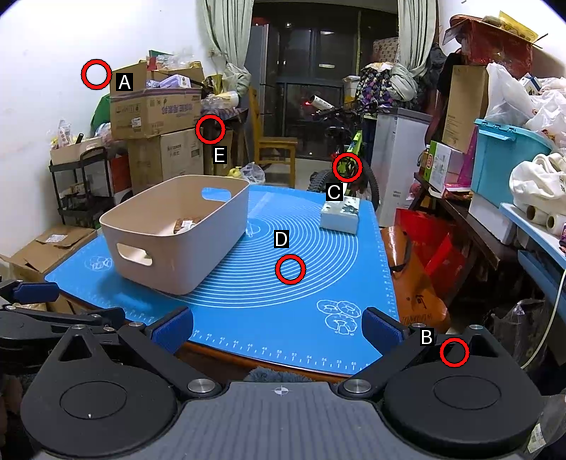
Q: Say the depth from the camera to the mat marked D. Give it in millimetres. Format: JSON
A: {"estimate_mm": 499}
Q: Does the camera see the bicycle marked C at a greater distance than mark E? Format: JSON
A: {"estimate": false}
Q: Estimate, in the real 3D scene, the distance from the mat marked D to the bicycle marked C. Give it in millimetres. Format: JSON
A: {"estimate_mm": 963}
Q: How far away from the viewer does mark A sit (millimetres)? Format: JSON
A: {"estimate_mm": 1117}
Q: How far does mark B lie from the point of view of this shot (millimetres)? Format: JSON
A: {"estimate_mm": 65}
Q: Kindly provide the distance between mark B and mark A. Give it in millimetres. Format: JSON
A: {"estimate_mm": 2011}
